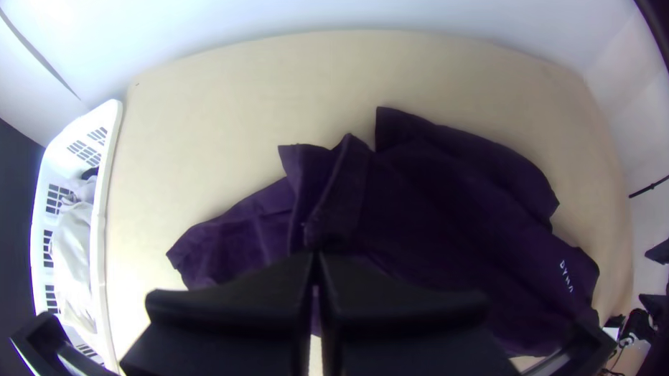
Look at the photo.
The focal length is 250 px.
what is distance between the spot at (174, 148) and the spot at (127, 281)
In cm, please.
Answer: 20cm.
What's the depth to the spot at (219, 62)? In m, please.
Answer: 0.33m.
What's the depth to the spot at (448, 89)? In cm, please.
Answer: 33cm.
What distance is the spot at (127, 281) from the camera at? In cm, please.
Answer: 23cm.
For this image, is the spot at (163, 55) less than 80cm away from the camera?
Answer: Yes.
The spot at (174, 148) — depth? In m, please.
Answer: 0.28m.
